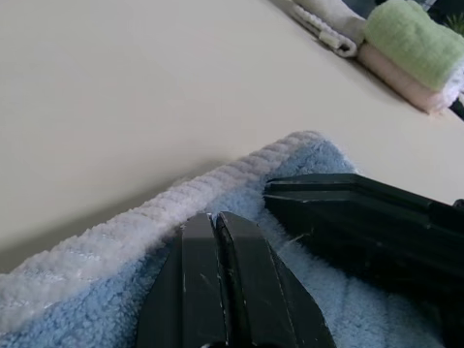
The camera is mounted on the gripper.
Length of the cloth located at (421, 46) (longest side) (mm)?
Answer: approx. 128 mm
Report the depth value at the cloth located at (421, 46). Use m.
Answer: approx. 0.429 m
